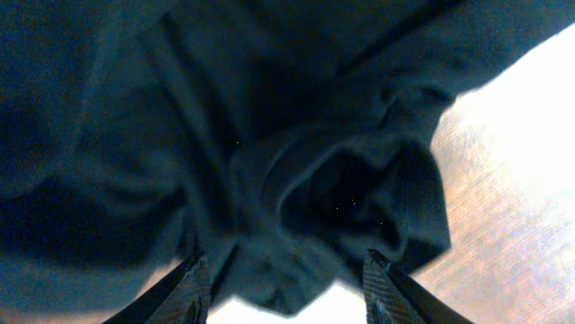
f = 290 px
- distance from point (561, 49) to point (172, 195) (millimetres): 226
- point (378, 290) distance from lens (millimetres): 79
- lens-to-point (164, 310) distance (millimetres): 63
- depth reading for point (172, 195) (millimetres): 176
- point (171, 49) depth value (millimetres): 156
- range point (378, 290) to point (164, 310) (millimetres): 54
